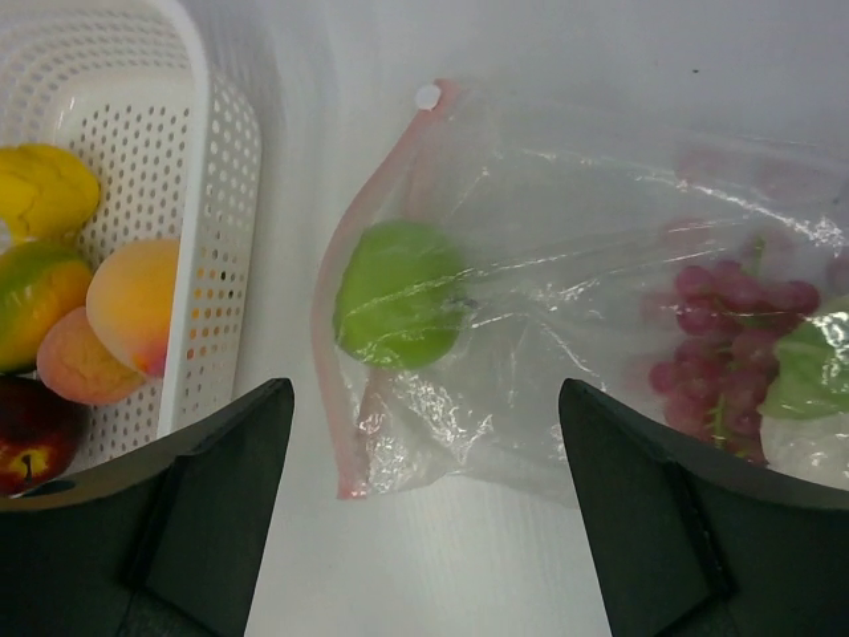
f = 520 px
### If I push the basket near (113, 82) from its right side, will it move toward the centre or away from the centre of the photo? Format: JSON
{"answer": "away from the centre"}

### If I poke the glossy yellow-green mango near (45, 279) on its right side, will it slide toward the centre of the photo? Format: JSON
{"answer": "no"}

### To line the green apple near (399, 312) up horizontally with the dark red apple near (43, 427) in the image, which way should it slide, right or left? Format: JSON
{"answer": "left"}

